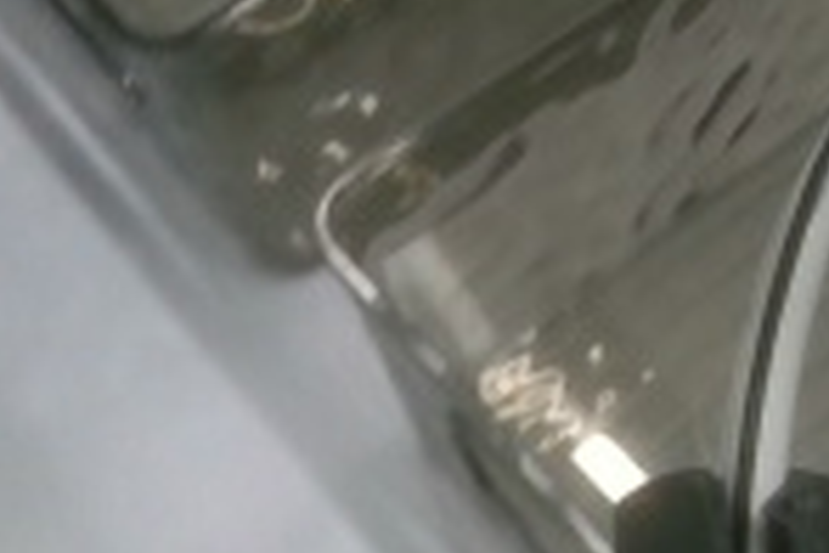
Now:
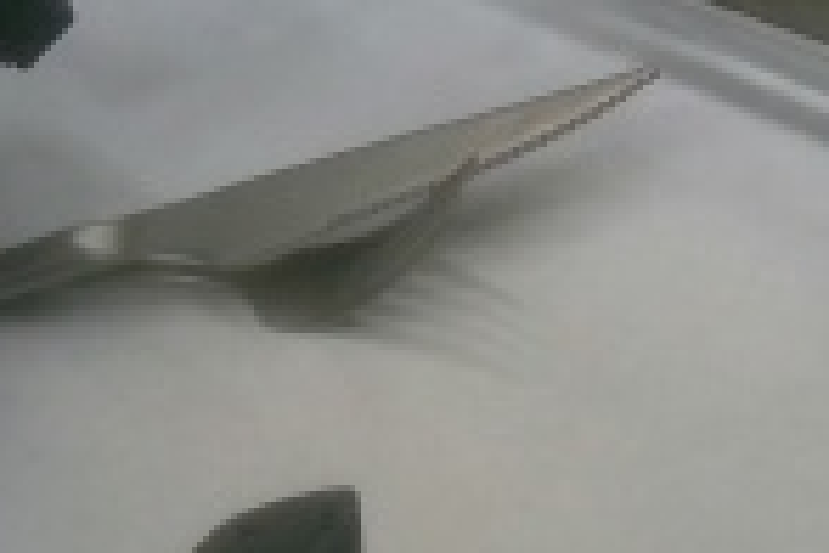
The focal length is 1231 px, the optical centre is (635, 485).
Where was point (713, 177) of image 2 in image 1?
out of view
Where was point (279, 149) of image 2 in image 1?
out of view
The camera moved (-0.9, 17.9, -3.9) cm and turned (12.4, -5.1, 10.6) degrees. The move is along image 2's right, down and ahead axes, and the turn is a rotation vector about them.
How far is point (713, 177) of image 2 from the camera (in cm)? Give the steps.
In image 1: out of view, so can't triangulate
Depth ≈ 25.0 cm
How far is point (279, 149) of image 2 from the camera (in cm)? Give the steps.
In image 1: out of view, so can't triangulate
Depth ≈ 28.7 cm
